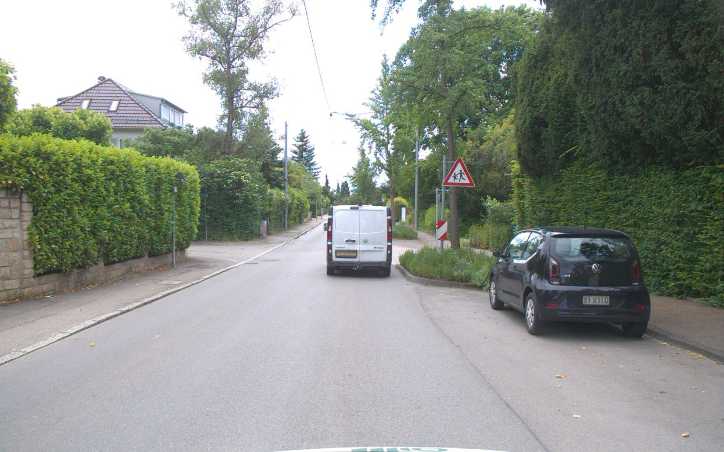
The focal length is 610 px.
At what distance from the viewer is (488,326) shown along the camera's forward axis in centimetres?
911

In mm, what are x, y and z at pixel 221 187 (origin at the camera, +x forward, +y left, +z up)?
(34226, 8207, 1863)

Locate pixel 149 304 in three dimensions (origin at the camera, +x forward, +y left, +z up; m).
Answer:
(11.68, 4.20, -1.51)

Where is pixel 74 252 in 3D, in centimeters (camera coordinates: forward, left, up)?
(1260, 607, -59)

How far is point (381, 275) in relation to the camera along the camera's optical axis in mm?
17317

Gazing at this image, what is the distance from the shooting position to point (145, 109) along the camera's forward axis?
45056 millimetres

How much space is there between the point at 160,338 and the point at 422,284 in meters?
8.16

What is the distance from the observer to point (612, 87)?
11.8 m

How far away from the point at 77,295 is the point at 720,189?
11.9 metres

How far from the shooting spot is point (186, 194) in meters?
19.9

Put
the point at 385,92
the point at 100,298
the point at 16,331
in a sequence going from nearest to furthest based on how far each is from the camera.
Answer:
1. the point at 16,331
2. the point at 100,298
3. the point at 385,92

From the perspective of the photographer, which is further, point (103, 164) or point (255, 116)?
point (255, 116)

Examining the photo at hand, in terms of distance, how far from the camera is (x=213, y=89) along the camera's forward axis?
35616 millimetres

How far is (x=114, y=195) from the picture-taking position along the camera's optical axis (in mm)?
14164

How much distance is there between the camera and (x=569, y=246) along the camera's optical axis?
8.28 m

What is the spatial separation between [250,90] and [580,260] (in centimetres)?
3070

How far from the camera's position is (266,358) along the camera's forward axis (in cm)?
680

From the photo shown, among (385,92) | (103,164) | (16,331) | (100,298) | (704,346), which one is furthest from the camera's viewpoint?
(385,92)

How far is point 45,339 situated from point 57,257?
4.32 meters

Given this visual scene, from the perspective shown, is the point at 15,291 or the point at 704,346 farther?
the point at 15,291

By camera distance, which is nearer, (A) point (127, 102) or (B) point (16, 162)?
(B) point (16, 162)

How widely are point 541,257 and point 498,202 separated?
88.8ft

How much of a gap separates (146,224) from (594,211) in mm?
11917
